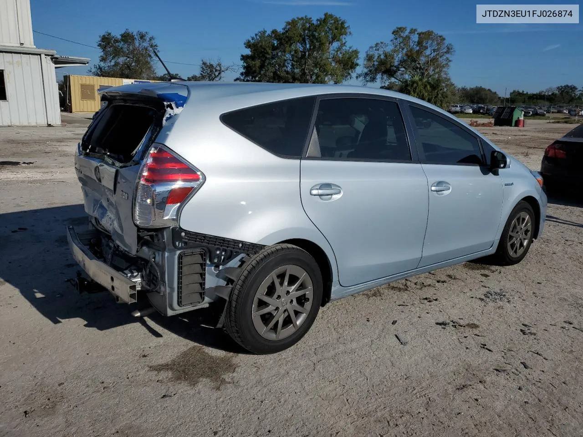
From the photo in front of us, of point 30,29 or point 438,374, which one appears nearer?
point 438,374

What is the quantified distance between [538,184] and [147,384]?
436 cm

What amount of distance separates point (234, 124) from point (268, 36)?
58.9 metres

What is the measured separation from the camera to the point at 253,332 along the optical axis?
125 inches

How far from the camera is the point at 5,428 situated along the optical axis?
8.48ft

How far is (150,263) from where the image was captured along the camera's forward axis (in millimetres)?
2990

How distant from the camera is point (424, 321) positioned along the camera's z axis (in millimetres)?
3938

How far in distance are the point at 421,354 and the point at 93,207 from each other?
8.32 ft

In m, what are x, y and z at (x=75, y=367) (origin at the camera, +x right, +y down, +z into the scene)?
(-1.37, 0.94, 3.17)

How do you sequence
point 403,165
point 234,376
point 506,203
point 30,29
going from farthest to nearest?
point 30,29 > point 506,203 > point 403,165 > point 234,376

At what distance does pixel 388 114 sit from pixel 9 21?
2125 cm

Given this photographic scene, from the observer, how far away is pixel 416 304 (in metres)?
4.27

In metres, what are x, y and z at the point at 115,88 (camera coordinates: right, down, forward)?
(-1.27, -0.94, 3.60)

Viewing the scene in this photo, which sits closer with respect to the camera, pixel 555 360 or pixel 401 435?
pixel 401 435

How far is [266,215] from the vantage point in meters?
3.09

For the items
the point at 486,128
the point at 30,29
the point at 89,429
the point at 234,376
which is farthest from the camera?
the point at 486,128

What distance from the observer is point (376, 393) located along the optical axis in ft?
9.77

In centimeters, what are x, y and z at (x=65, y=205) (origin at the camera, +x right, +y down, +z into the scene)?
(-325, -19, 718)

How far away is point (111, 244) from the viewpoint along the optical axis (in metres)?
3.46

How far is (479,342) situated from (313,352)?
1225 mm

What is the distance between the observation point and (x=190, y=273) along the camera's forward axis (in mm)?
2934

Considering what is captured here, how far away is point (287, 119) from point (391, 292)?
2.00 m

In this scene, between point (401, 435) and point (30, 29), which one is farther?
point (30, 29)
